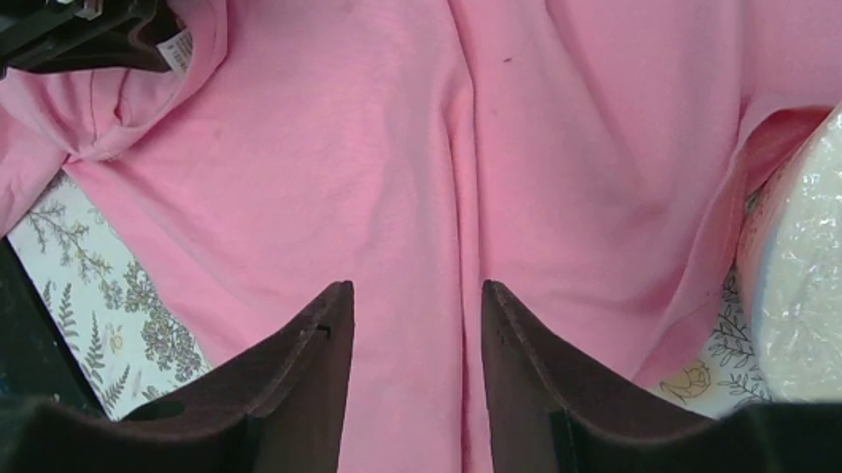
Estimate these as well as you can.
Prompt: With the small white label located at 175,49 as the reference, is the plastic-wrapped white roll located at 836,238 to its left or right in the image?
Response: Right

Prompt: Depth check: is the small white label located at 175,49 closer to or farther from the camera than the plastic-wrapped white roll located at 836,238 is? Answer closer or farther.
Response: Farther

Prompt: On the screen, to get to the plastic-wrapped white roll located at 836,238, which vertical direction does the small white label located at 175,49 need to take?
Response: Down

